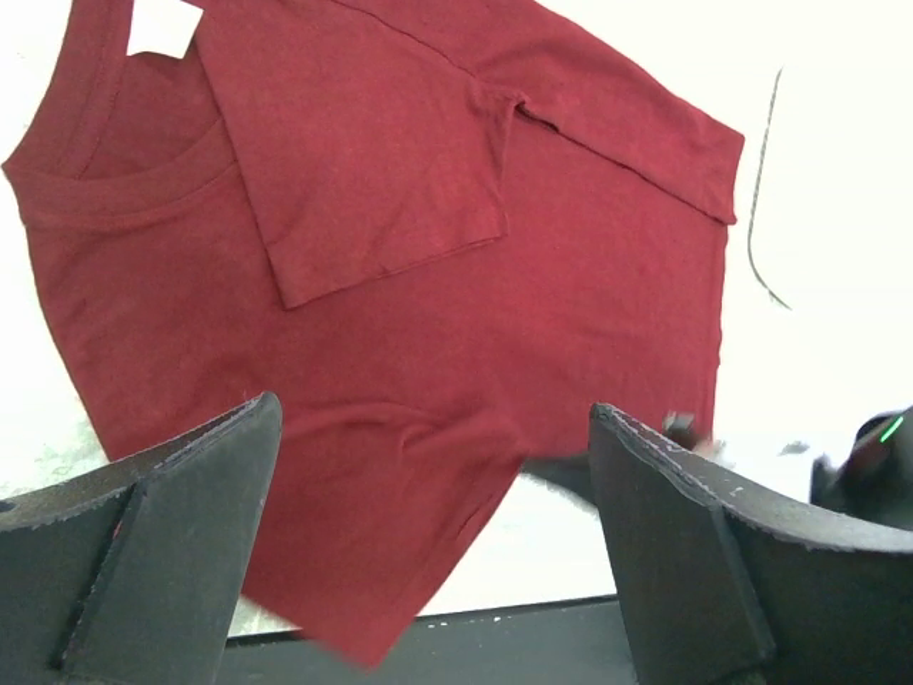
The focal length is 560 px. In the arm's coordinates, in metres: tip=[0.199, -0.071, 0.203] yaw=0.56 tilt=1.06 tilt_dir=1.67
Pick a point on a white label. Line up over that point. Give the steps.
White label: at (164, 26)
Spot straight below the gripper: (221, 380)
Gap right in the image ≈ -0.034 m
Gap up in the image ≈ 0.177 m
Image right, in the arm's axes = (cos(yaw), sin(yaw)) = (cos(0.56), sin(0.56)) = (0.847, 0.531)
Image up, in the arm's axes = (-sin(yaw), cos(yaw)) = (-0.531, 0.847)
Move = gap right × image right + gap up × image up = -0.034 × (0.847, 0.531) + 0.177 × (-0.531, 0.847) = (-0.123, 0.132) m
Target = tip + move = (0.199, -0.071) + (-0.123, 0.132) = (0.076, 0.061) m
Length of the move = √((-0.123)² + 0.132²) = 0.180 m
Lined up before the move (within 0.02 m)? 0.180 ≥ 0.02, so no
